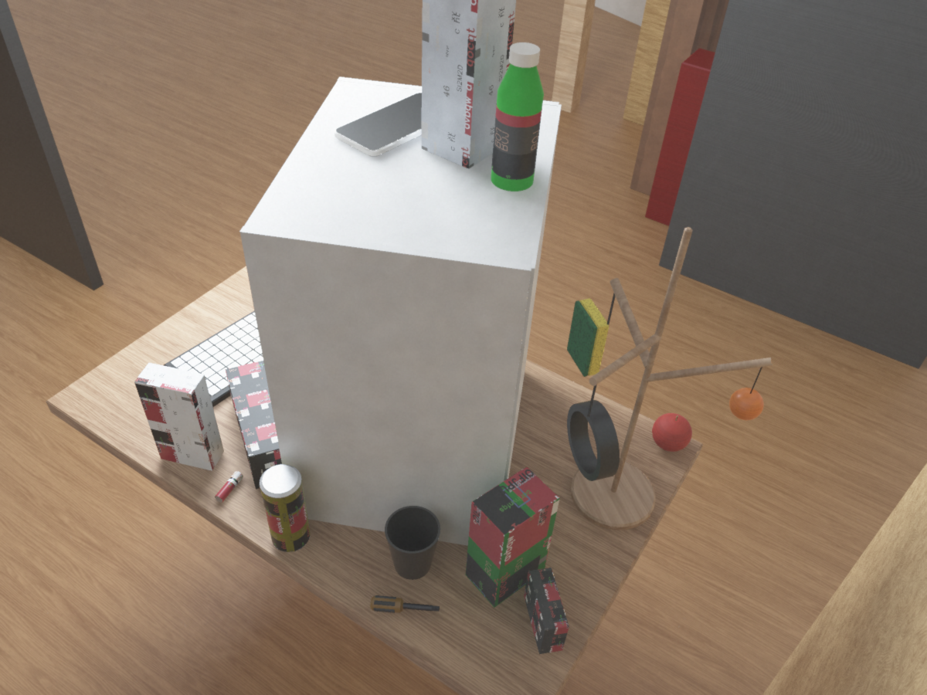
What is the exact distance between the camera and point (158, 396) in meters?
1.095

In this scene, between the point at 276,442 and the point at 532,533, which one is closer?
the point at 532,533

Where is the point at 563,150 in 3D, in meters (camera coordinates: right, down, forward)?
(0.408, -0.805, 3.233)

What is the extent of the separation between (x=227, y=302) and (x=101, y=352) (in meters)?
1.006

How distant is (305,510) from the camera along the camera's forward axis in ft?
3.492

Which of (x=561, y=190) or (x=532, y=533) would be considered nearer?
(x=532, y=533)

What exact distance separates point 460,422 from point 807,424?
1.575m

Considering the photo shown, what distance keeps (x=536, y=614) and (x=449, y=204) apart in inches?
20.54

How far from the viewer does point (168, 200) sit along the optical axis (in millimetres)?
2846

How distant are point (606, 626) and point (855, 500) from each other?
0.770 meters

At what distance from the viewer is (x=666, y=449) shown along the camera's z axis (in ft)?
4.062

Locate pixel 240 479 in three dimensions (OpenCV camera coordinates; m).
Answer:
(-0.330, 0.196, 1.173)

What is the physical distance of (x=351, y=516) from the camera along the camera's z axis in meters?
1.112

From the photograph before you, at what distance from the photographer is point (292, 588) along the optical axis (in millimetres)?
1761

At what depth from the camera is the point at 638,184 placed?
3006 millimetres

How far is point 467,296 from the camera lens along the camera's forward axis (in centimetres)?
80.7

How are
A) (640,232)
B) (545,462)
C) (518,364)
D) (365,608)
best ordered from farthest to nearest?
(640,232) > (545,462) > (365,608) > (518,364)
